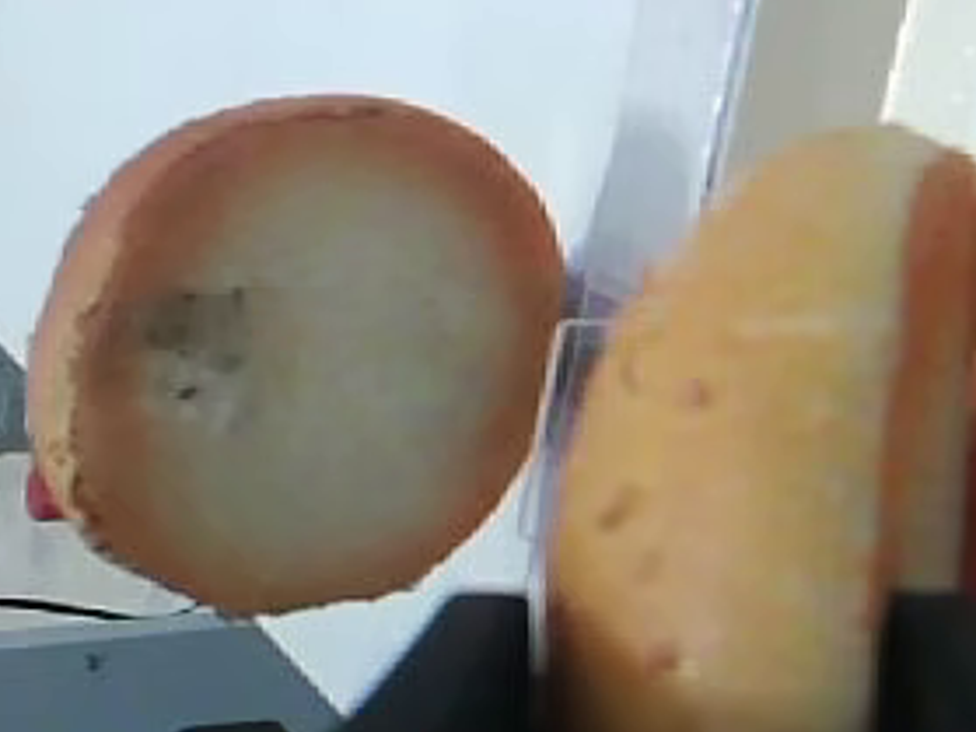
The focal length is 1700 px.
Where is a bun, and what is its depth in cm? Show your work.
Pixel: (292, 344)
Endpoints: (234, 609), (344, 99)
Size in pixels = √((344 - 234)² + (609 - 99)²) = 522 px
Physical size ≈ 9.0 cm
Depth = focal length · physical size / size in pixels = 1700 · 9.0 / 522 = 29.3 cm
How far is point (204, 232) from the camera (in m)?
0.28
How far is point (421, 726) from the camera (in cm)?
9.6
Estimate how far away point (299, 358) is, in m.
0.29
